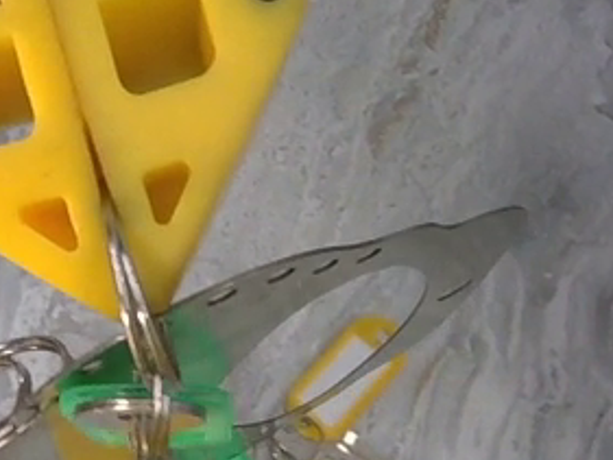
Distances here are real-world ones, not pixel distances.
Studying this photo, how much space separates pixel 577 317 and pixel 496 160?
6.3 centimetres

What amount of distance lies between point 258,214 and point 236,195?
0.036 feet

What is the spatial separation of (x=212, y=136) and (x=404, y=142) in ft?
0.79

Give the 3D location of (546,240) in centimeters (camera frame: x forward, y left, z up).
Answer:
(31.4, -8.4, -0.3)

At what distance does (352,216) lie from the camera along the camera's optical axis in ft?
1.02

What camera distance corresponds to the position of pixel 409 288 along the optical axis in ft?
0.99

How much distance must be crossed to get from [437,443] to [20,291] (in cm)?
14.7

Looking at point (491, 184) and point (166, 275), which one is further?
point (491, 184)

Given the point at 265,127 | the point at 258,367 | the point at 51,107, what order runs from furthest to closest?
the point at 265,127 > the point at 258,367 > the point at 51,107

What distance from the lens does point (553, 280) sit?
1.013 feet

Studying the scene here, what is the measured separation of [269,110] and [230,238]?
0.179ft

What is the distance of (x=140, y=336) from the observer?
92 millimetres

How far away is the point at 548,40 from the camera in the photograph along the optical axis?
1.138 feet

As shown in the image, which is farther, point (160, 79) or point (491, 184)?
point (491, 184)

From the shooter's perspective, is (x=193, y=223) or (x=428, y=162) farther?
(x=428, y=162)

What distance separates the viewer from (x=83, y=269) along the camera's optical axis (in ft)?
0.29

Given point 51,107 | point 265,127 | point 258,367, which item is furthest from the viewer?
point 265,127

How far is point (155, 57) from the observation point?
0.305 ft

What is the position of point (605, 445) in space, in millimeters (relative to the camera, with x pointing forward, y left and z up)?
(289, -94, -69)

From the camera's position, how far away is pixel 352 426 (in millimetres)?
281

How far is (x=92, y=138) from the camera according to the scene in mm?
83

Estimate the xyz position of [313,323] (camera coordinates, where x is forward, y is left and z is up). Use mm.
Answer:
(293, -1, -31)

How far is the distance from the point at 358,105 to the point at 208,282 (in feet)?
0.30
